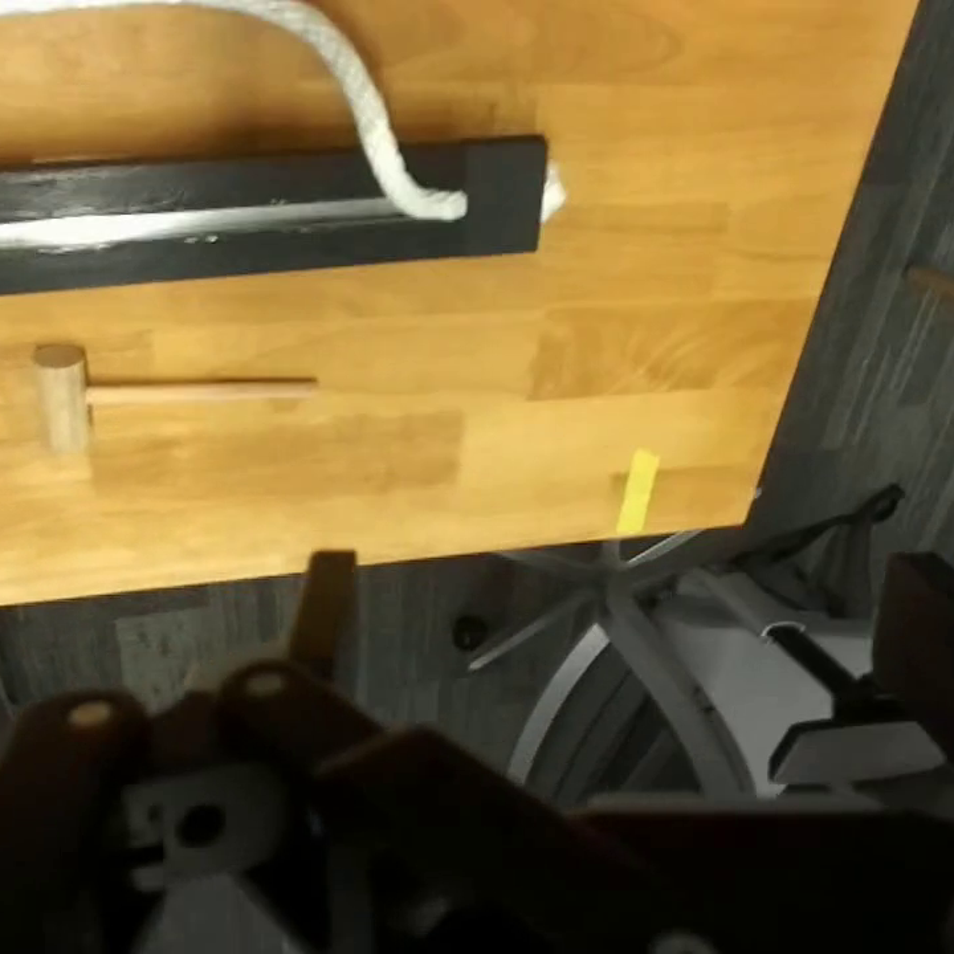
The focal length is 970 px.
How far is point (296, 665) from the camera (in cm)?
11.9
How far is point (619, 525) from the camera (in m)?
0.840
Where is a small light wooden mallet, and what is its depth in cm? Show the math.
Position in the image: (70, 395)
Opposite edges: (39, 398), (300, 398)
Size in pixels = 300 − 39 = 261 px
Real size ≈ 16.8 cm
Distance from the camera = focal length × real size ÷ size in pixels = 970 × 16.8 ÷ 261 = 62.4 cm
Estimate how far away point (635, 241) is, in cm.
67.1
